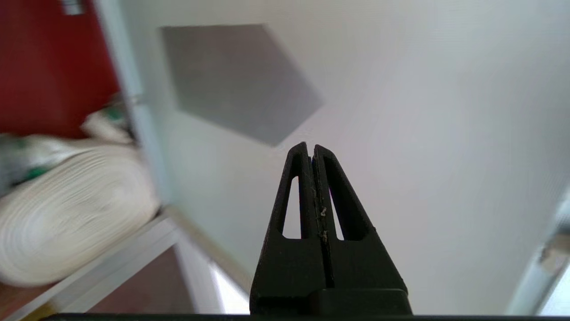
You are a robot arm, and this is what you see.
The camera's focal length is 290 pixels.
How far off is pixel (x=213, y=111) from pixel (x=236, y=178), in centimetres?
9.9 centimetres
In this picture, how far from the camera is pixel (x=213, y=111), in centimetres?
39.0 centimetres
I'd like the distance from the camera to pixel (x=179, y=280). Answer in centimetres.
71.4 centimetres
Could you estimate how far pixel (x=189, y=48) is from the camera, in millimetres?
369 millimetres
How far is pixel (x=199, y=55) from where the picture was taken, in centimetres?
36.2 centimetres
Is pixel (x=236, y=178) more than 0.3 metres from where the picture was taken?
Yes
